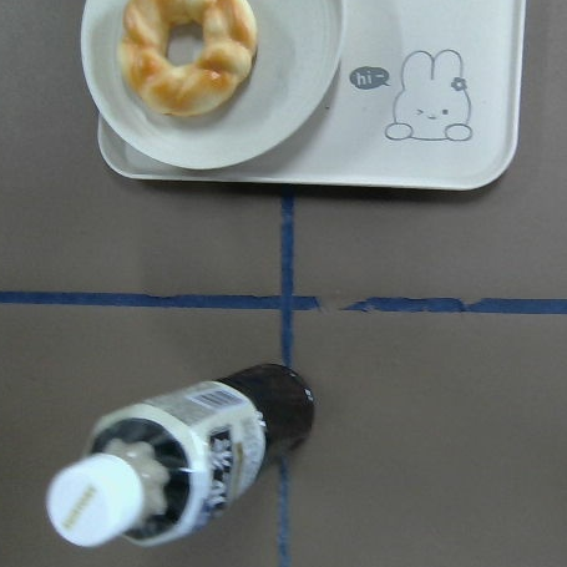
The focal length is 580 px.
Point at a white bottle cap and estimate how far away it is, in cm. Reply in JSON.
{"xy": [94, 501], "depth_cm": 21.3}
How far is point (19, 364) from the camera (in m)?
0.460
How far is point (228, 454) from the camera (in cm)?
27.6
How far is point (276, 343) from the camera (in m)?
0.421
